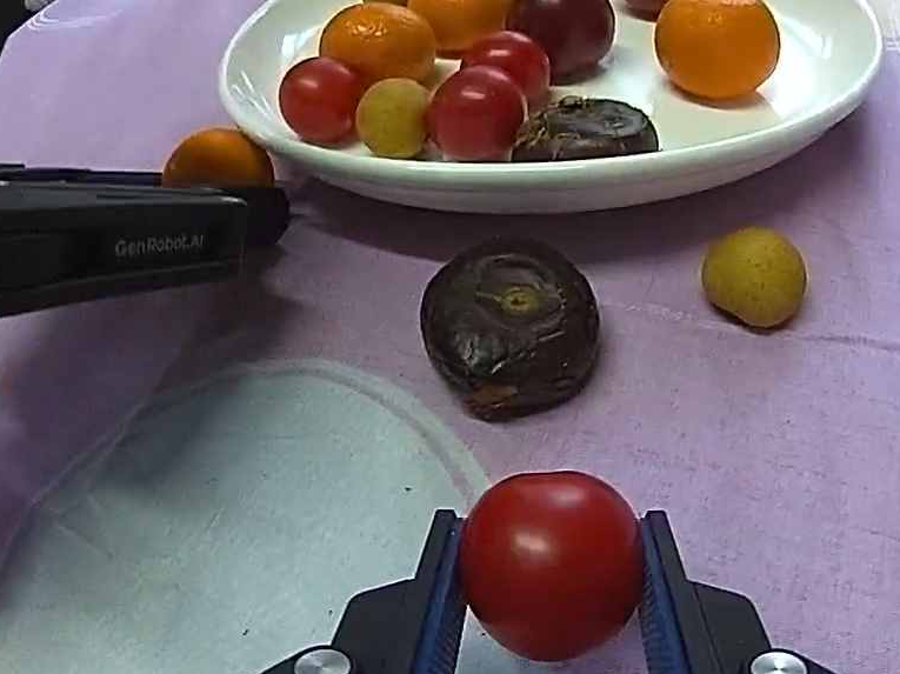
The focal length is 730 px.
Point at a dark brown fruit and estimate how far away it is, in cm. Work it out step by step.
Pixel: (512, 325)
Endpoints: (430, 359), (594, 297)
Size in the image = sqrt((594 - 430)**2 + (359 - 297)**2) = 175 px
Real size ~ 4.2 cm
Distance = focal length * real size / size in the image = 730 * 4.2 / 175 = 17.5 cm
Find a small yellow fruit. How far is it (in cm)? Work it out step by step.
Pixel: (758, 274)
Endpoints: (703, 256), (805, 297)
Size in the image = sqrt((805 - 703)**2 + (297 - 256)**2) = 110 px
Real size ~ 2.8 cm
Distance = focal length * real size / size in the image = 730 * 2.8 / 110 = 18.6 cm
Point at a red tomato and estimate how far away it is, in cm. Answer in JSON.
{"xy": [551, 564], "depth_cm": 10.2}
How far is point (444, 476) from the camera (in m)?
0.16
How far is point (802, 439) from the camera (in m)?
0.16
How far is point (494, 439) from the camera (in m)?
0.17
